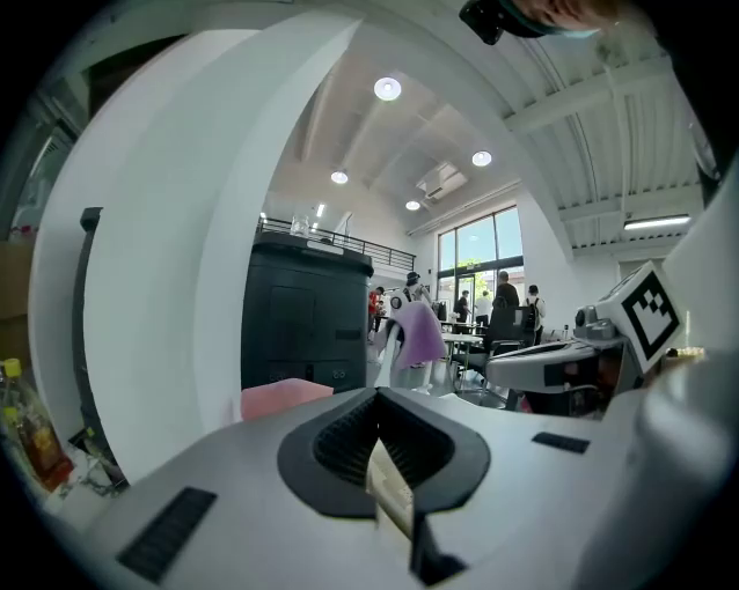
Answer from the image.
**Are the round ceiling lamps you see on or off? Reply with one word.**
On

**When you look at this picture and think about how far things are from the camera, which would you say is nearer, the surface at (372, 237) or the pink towel at (284, 397)?**
pink towel at (284, 397)

**the depth at the purple towel at (417, 333)? [meters] Round it. Number only.**
0.3

**How far do you reckon the surface at (532, 250) is from the purple towel at (417, 333)? [meters] Round it. Number only.**
5.0

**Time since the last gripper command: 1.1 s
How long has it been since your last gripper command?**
It has been 1.1 seconds since my last gripper command.

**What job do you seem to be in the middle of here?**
I seem to be handling coloured cloths.

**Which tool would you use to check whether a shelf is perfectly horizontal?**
A spirit level

**Quick check: how far is the surface at (481, 400) from the pink towel at (284, 397)? [meters] Round it. Number only.**
1.6

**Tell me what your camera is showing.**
A fisheye view past my gripper shows a bright, white-walled room with pink and purple cloths, a large dark cabinet-like unit, and several people near tall windows.

